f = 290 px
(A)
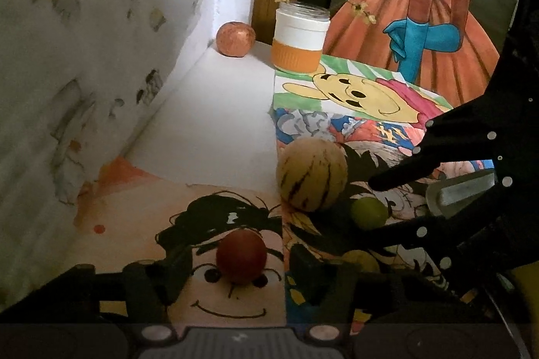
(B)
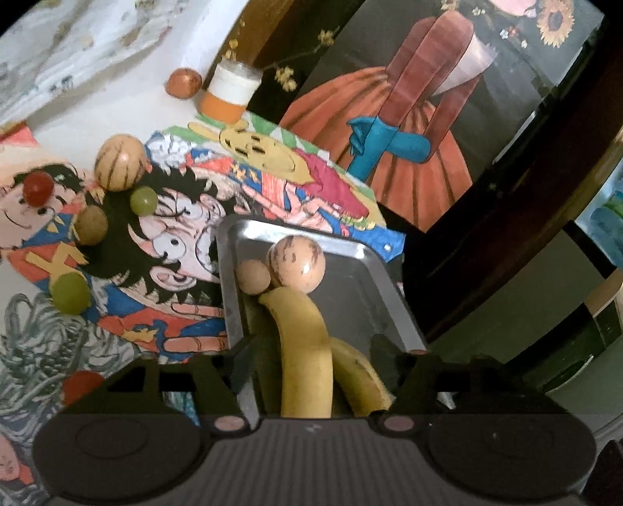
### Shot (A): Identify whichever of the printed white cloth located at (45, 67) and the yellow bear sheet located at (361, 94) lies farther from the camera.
The yellow bear sheet.

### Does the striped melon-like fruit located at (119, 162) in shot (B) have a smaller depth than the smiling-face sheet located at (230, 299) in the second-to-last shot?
No.

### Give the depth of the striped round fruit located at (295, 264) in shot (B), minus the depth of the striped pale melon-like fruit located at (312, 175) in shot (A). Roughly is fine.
0.04 meters.

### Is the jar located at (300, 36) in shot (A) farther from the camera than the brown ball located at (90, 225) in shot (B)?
Yes.

